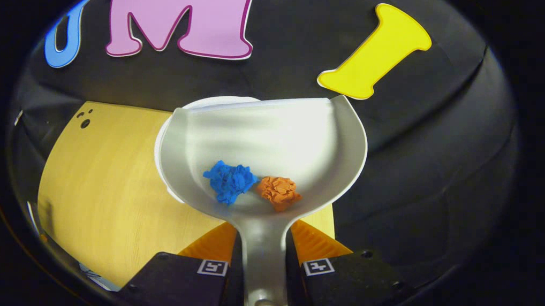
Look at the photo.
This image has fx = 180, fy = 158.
[request] What's nearer the camera in this picture, the spot at x=282, y=175 or the spot at x=259, y=65? Use a full sentence.
[reply] Depth-wise, of the spot at x=282, y=175 and the spot at x=259, y=65, the nearer is the spot at x=282, y=175.
[request] How far into the scene is the spot at x=205, y=30, counting from the camera? (in inches) Use a full sentence.
[reply] The camera is separated from the spot at x=205, y=30 by 7.4 inches.
[request] Would the spot at x=333, y=64 be more than 4 inches from the camera in this shot? (Y/N)
[reply] Y
[request] Can you tell how far the spot at x=386, y=227 is from the camera? (in inches) Use a full sentence.
[reply] The estimated depth of the spot at x=386, y=227 from the camera is 20.9 inches.
[request] Estimate depth: the spot at x=386, y=171. (in inches) Use a full sentence.
[reply] The spot at x=386, y=171 lies at roughly 20.6 inches from the camera.
[request] camera to the spot at x=308, y=113 distance pls
(in inches) Use a full sentence.
[reply] Along the camera's viewing axis, the spot at x=308, y=113 is 7.0 inches out.
